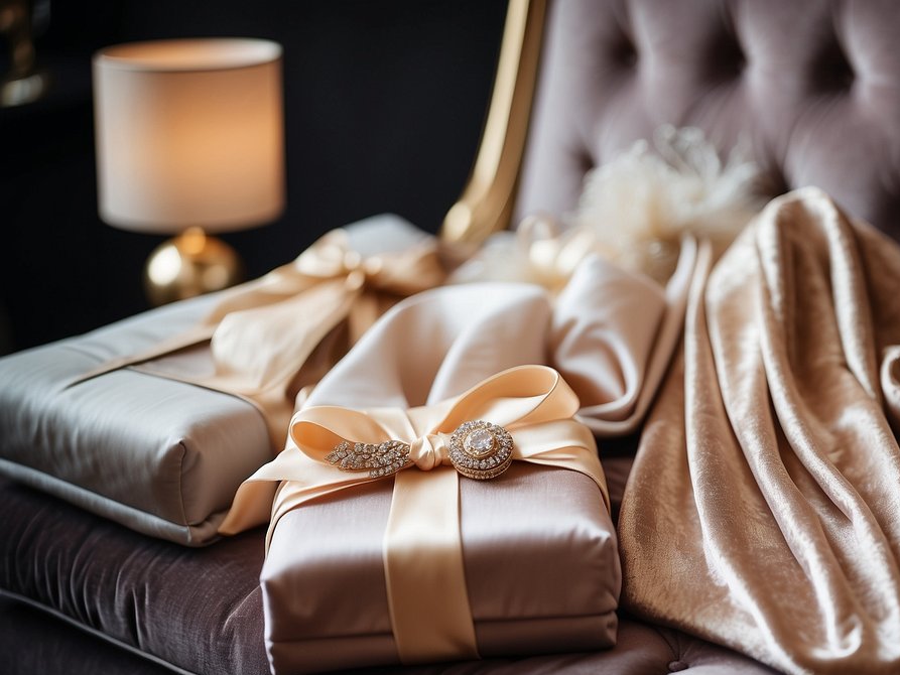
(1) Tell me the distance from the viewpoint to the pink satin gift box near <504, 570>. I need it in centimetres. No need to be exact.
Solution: 115 cm
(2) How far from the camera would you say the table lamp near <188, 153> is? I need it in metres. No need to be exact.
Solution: 1.86 m
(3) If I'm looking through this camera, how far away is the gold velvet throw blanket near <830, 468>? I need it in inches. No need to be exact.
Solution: 50 in
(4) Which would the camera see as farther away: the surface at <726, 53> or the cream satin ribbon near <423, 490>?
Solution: the surface at <726, 53>
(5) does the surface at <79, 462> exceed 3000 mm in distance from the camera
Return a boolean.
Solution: false
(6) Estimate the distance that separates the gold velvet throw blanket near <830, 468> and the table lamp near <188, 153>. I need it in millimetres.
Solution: 883 mm
